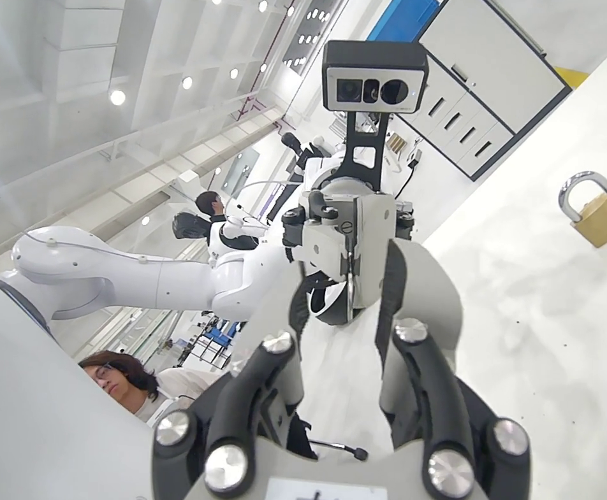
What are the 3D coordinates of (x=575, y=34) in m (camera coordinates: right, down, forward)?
(2.066, -1.661, 2.051)

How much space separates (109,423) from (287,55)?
6823 millimetres

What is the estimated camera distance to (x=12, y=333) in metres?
0.34

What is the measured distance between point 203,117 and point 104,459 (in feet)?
20.43

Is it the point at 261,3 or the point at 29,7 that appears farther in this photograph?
the point at 261,3

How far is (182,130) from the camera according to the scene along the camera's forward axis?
5.46 metres

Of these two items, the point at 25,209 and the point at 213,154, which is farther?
the point at 213,154

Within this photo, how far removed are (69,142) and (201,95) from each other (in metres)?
2.41

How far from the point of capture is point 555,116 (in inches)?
15.06

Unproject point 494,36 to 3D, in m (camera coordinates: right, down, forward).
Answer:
(1.103, -1.241, 1.645)

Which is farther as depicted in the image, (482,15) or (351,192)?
(482,15)

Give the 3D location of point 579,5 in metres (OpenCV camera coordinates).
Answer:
(2.327, -2.096, 2.239)

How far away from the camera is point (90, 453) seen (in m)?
0.32

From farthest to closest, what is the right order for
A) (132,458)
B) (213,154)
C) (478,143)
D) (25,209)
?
(213,154)
(25,209)
(478,143)
(132,458)

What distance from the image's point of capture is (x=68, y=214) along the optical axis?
4.33 m

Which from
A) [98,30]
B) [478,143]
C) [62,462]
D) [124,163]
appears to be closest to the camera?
[62,462]

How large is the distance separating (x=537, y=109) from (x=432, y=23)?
2.746 ft

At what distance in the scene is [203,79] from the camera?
5.20 metres

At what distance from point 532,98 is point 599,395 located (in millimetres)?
2248

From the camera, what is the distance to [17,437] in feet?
0.95

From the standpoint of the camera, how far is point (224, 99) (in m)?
5.91

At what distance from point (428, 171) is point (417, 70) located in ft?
11.20

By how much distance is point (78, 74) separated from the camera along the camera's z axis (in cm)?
333.0
